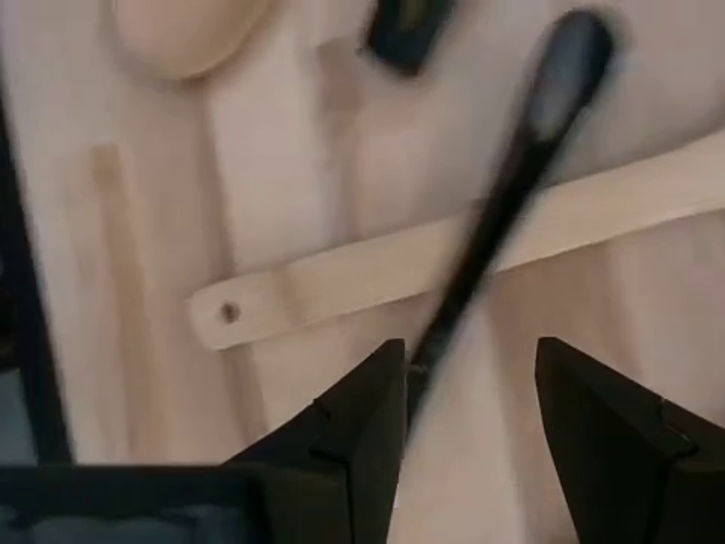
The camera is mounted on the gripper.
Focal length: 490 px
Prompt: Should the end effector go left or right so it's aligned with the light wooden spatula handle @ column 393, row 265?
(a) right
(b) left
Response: b

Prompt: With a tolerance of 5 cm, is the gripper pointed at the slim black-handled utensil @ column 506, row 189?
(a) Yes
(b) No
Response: a

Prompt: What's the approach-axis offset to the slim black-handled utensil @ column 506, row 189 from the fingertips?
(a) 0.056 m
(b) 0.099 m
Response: a

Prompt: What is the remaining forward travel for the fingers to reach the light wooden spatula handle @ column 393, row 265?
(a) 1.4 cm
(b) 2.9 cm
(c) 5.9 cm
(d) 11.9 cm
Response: c

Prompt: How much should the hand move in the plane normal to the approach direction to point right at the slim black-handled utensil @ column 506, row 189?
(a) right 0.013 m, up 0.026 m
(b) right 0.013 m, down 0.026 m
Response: a

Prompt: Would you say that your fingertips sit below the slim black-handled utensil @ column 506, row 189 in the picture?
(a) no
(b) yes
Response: b

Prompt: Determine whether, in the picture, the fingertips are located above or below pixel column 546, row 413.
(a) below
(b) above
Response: b

